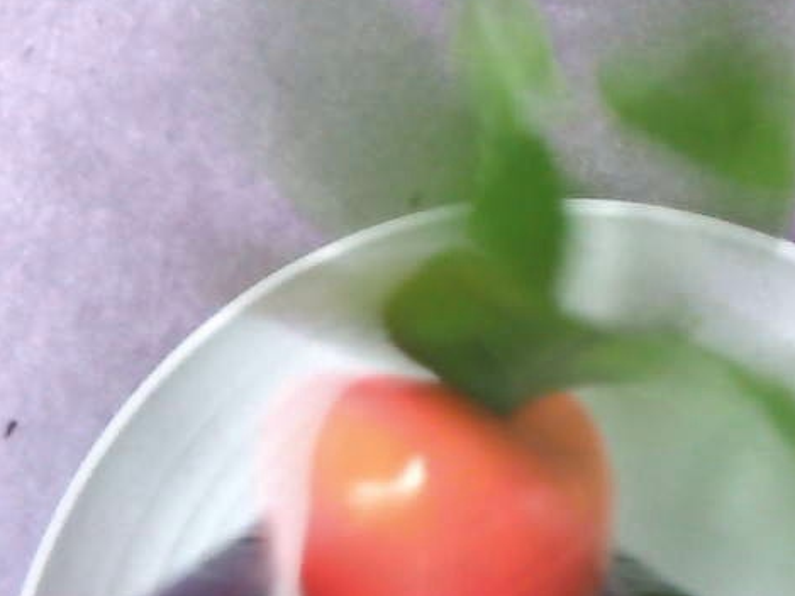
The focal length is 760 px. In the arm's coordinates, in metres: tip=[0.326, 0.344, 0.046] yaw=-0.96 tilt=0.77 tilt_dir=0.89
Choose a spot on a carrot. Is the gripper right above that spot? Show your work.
Carrot: pixel (438, 540)
Going straight down, the gripper lands at: (416, 532)
Gap right in the image ≈ 0.010 m
Gap up in the image ≈ -0.006 m
Image right, in the arm's axes = (cos(yaw), sin(yaw)) = (cos(-0.96), sin(-0.96)) = (0.574, -0.819)
Image up, in the arm's axes = (-sin(yaw), cos(yaw)) = (0.819, 0.574)
Move = gap right · image right + gap up · image up = 0.010 · (0.574, -0.819) + (-0.006) · (0.819, 0.574) = (0.001, -0.012) m
Target = tip + move = (0.326, 0.344) + (0.001, -0.012) = (0.327, 0.332) m
Distance to move = √(0.001² + (-0.012)²) = 0.012 m
Lined up (within 0.02 m)? 0.012 < 0.02, so yes
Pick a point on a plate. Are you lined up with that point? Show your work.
Plate: pixel (148, 471)
Going straight down, the gripper lands at: (416, 532)
Gap right in the image ≈ -0.076 m
Gap up in the image ≈ 0.023 m
Image right, in the arm's axes = (cos(yaw), sin(yaw)) = (cos(-0.96), sin(-0.96)) = (0.574, -0.819)
Image up, in the arm's axes = (-sin(yaw), cos(yaw)) = (0.819, 0.574)
Move = gap right · image right + gap up · image up = -0.076 · (0.574, -0.819) + 0.023 · (0.819, 0.574) = (-0.025, 0.075) m
Target = tip + move = (0.326, 0.344) + (-0.025, 0.075) = (0.301, 0.419) m
Distance to move = √((-0.025)² + 0.075²) = 0.079 m
Lined up (within 0.02 m)? 0.079 ≥ 0.02, so no
